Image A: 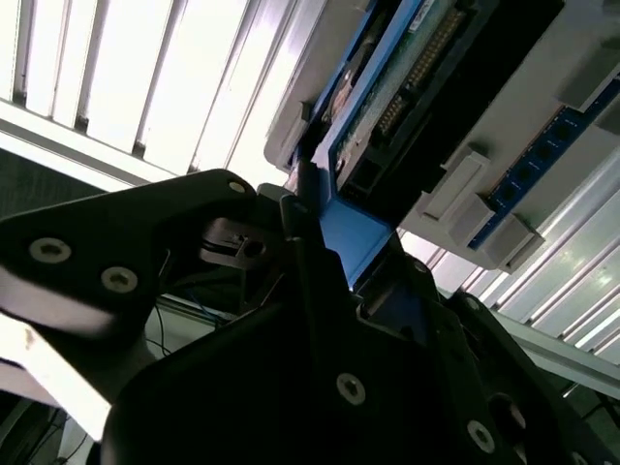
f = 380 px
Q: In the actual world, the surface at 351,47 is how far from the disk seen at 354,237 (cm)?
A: roughly 13 centimeters
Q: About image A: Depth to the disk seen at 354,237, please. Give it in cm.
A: roughly 12 centimeters
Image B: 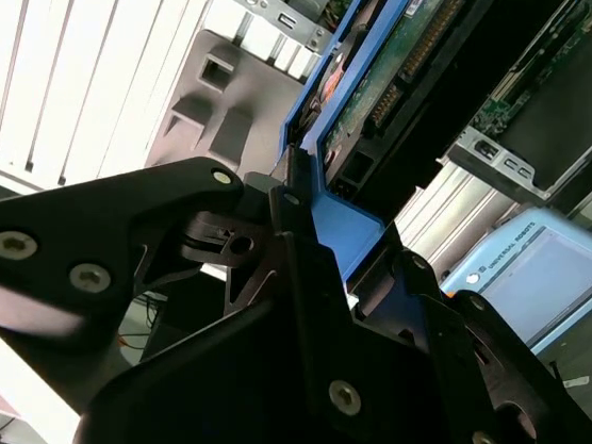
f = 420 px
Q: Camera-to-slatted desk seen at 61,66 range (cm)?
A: roughly 45 centimeters
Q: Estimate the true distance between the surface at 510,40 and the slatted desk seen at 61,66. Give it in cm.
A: roughly 47 centimeters
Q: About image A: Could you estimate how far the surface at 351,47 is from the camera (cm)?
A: roughly 20 centimeters
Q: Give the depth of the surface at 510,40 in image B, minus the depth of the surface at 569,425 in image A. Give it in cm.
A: 3 centimeters
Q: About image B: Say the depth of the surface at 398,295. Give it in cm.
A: roughly 12 centimeters
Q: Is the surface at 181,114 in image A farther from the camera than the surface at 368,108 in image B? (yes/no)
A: yes
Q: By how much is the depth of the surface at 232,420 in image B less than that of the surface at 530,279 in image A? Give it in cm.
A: 25 centimeters
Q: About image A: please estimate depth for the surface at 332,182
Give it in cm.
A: roughly 12 centimeters
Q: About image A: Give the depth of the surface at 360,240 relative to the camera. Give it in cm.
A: roughly 12 centimeters
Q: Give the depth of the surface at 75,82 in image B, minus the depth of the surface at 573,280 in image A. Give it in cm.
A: 15 centimeters
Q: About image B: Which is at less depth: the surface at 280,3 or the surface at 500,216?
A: the surface at 280,3
